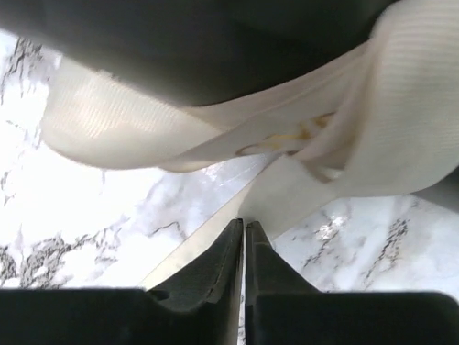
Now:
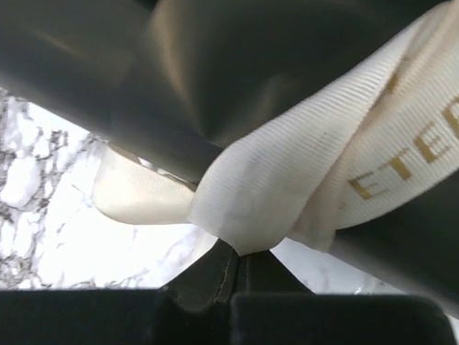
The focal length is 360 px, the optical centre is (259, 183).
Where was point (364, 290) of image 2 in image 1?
[392, 218]
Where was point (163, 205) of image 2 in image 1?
[144, 132]
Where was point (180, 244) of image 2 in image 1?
[163, 183]
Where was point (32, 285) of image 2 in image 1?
out of view
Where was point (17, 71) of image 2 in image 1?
out of view
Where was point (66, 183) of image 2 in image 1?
out of view
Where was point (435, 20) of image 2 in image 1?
out of view
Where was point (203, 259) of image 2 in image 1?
on the gripper
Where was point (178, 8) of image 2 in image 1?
out of view
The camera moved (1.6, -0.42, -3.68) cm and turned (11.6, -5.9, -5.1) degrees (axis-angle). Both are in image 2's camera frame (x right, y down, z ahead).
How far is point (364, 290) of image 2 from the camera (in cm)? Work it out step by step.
Same point in image 1: (392, 218)
Lens distortion: small
Without the rotation = (392, 218) rotated by (-11.6, 5.9, 5.1) degrees = (436, 312)
Parallax in x = 436 - 364 = 72 px
Pixels from centre = 436 - 259 = 177 px
Depth = (focal length * move right - pixels from centre * move ahead) / parallax = (360 * 1.6 - 177 * (-3.68)) / 72 = (576 - (-651.36)) / 72 = 1227.36 / 72 = 17.0 cm
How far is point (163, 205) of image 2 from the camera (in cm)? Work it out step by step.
Same point in image 1: (144, 132)
Lens distortion: small
Without the rotation = (144, 132) rotated by (-11.6, 5.9, 5.1) degrees = (186, 198)
Parallax in x = 186 - 163 = 23 px
Pixels from centre = 186 - 259 = -73 px
Depth = (focal length * move right - pixels from centre * move ahead) / parallax = (360 * 1.6 - (-73) * (-3.68)) / 23 = (576 - 268.64) / 23 = 307.36 / 23 = 13.4 cm
